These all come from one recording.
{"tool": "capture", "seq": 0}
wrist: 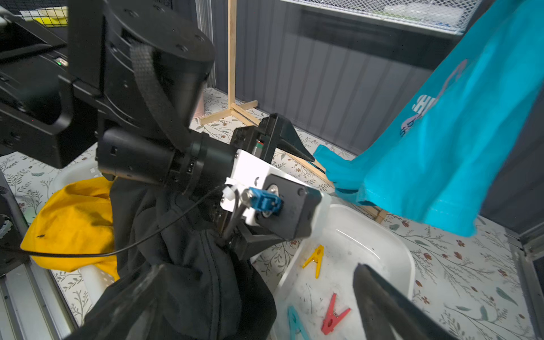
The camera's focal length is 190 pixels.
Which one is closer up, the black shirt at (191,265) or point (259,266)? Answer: the black shirt at (191,265)
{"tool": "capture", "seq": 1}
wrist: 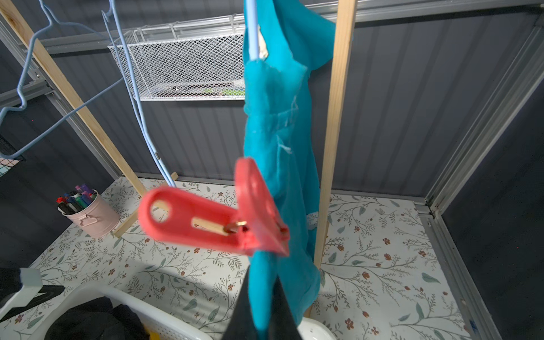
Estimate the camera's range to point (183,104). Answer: 57.6 centimetres
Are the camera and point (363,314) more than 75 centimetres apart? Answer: no
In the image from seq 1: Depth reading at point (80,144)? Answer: 71.6 centimetres
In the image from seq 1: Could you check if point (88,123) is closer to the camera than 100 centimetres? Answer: yes
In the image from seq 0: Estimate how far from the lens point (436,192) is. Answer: 12.5 centimetres
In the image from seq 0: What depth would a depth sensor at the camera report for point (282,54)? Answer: 67.4 centimetres
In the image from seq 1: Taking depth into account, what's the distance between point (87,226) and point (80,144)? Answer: 32.8 centimetres
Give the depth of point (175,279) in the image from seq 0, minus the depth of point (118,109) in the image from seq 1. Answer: -47.0 centimetres
